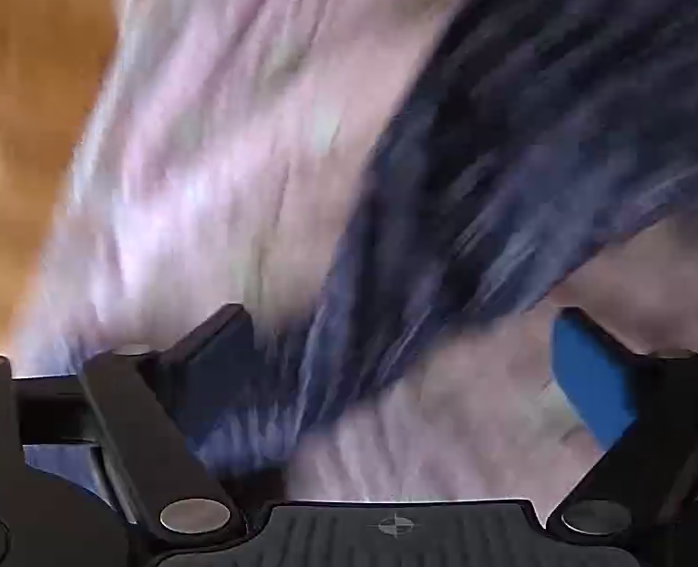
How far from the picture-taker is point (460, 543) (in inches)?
2.33

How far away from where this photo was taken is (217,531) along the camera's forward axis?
0.202ft

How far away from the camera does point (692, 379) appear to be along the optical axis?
0.286 feet

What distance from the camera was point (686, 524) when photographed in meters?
0.06

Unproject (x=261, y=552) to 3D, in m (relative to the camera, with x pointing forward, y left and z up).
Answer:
(0.059, 0.008, -0.025)

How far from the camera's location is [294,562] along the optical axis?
5.7 centimetres

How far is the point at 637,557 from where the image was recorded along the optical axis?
56mm

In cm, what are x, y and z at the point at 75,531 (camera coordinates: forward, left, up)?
(5.9, 2.7, -2.5)

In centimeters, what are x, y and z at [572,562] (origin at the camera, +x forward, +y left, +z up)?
(5.5, -1.9, -2.5)

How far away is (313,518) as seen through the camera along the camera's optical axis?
6.3 centimetres

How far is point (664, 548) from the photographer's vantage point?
5.5 cm

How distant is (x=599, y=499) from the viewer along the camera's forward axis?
0.211ft
